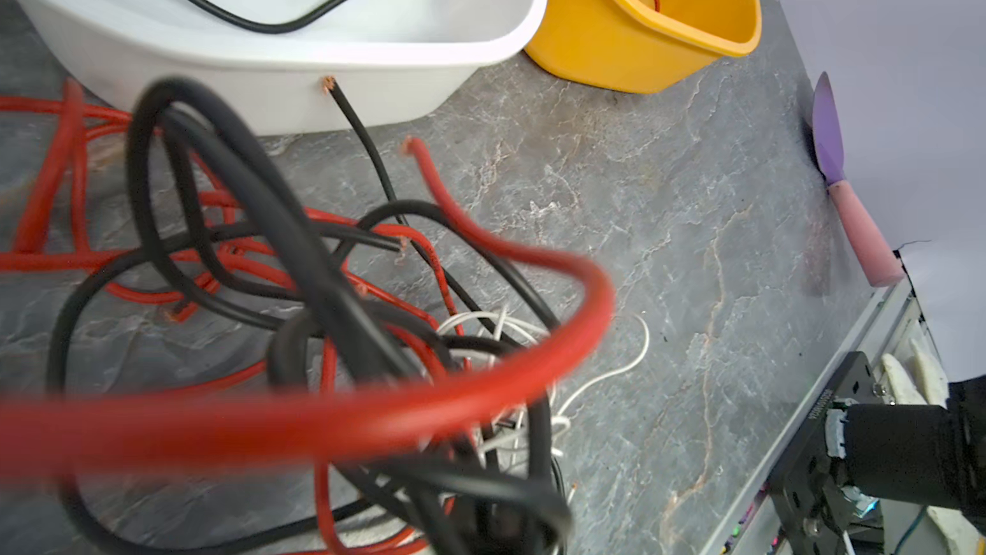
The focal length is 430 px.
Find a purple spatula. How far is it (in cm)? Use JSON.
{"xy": [883, 271], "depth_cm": 38.7}
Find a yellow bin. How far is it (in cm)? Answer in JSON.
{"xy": [603, 42], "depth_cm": 21.2}
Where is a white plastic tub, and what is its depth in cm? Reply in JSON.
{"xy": [450, 16], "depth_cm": 19.8}
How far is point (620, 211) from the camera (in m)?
0.259
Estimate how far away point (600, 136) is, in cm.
26.3
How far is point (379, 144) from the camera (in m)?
0.184
